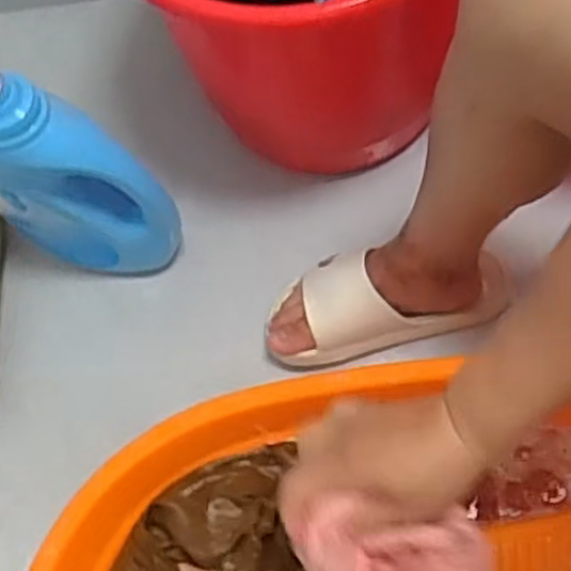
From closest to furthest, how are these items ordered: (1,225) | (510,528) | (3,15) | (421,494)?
(421,494), (510,528), (1,225), (3,15)

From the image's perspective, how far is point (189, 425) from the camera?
0.669m

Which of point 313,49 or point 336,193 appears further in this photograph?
point 336,193

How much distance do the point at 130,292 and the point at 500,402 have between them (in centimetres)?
54.0

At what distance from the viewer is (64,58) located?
1.150m

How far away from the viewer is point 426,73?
776mm

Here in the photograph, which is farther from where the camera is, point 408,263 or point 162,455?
point 408,263

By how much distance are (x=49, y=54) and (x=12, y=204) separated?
16.58 inches

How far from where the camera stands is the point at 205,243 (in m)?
0.903

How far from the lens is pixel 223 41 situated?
2.432 ft

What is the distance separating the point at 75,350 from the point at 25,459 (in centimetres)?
11.4

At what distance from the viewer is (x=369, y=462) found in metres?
0.480

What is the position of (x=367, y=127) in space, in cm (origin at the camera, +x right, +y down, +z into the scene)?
(8.5, -16.2, 82.9)

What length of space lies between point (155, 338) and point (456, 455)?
49.8cm

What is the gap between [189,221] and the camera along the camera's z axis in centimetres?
89.4

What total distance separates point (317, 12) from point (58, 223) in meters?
0.332

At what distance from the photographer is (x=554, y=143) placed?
1.658ft

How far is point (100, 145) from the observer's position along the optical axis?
0.733 m

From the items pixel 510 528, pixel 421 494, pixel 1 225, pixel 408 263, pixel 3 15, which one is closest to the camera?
pixel 421 494

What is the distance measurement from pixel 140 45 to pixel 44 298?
442mm

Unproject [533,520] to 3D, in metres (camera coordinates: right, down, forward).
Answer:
(0.193, 0.182, 0.631)

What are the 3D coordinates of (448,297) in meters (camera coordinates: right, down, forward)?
(0.157, 0.011, 0.775)

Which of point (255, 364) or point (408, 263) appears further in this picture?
point (255, 364)
